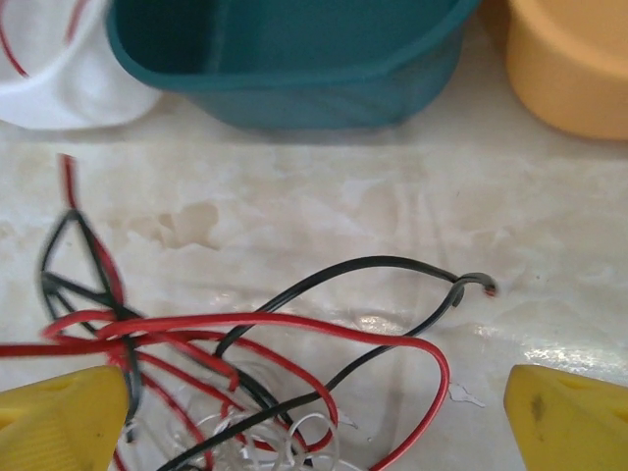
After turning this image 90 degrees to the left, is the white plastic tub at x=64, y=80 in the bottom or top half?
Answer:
bottom
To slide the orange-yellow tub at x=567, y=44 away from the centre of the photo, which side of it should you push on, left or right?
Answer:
left
